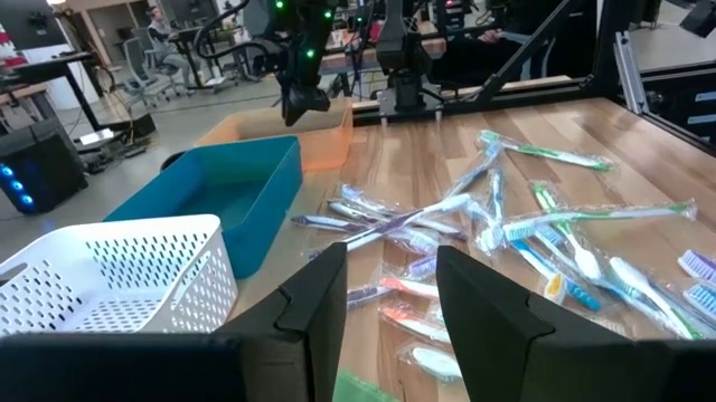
gripper approach distance the white basket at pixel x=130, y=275 (centimeters)	23.1
the white basket lateral side vs the fingertips	left
